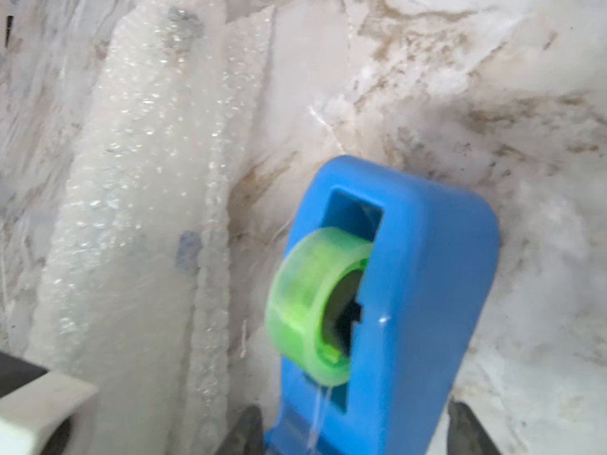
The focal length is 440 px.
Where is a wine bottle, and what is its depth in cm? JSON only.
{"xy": [175, 74], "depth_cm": 23.8}
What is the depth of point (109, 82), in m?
0.252
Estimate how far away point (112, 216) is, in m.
0.222
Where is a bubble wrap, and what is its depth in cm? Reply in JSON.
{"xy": [118, 264], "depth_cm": 22.2}
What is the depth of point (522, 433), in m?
0.141
